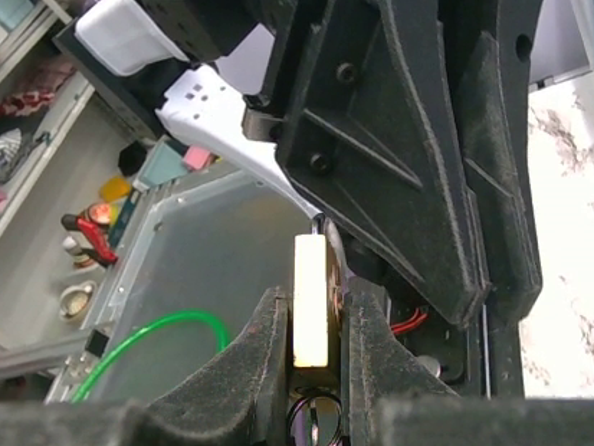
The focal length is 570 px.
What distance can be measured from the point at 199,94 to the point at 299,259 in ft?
1.29

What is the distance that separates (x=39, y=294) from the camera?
2503 millimetres

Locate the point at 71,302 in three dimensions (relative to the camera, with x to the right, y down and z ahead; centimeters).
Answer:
(-93.7, 33.4, 244.1)

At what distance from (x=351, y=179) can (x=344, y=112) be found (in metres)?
0.02

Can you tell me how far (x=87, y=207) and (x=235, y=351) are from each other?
114.72 inches

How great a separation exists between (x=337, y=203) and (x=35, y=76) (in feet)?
9.50

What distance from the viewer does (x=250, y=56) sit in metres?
0.70

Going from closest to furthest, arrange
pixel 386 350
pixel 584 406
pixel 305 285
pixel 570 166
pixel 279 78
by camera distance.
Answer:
pixel 584 406 < pixel 386 350 < pixel 305 285 < pixel 279 78 < pixel 570 166

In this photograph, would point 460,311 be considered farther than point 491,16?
No

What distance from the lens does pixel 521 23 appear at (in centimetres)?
16.2

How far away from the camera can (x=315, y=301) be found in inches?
4.65

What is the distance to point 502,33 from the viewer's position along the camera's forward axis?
0.16 meters

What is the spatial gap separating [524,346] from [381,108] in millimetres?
326

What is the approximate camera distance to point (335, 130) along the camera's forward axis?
17.0 centimetres

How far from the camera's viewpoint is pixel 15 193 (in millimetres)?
2110

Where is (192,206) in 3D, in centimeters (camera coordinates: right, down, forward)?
(-15.7, -2.5, 87.6)

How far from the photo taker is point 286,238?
684 mm

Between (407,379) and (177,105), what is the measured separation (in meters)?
0.44

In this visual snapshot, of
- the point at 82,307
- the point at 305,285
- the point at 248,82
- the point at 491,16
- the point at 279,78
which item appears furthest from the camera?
the point at 82,307

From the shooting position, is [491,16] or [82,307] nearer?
[491,16]

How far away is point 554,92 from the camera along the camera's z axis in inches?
22.78

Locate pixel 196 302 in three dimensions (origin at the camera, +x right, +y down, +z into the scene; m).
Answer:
(-0.122, 0.098, 0.708)

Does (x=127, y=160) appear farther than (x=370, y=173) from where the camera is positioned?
Yes
